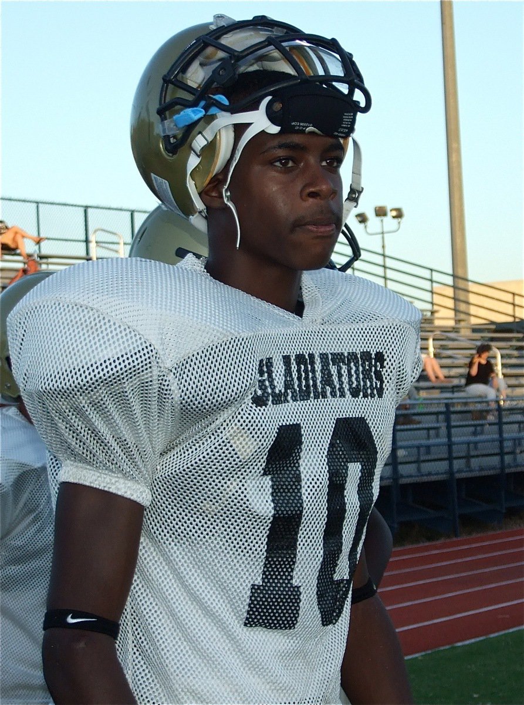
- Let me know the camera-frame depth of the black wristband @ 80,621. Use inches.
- 64.3 in or so.
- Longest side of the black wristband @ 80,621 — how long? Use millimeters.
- Around 78 mm, longest side.
